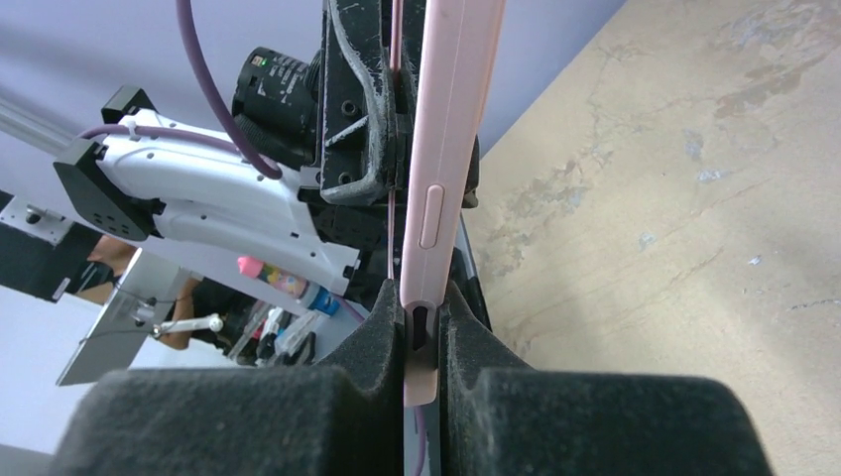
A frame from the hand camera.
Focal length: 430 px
**What's the distance from the claw tips to the pink case at (462,22) (centimeters)?**
roughly 9.7 centimetres

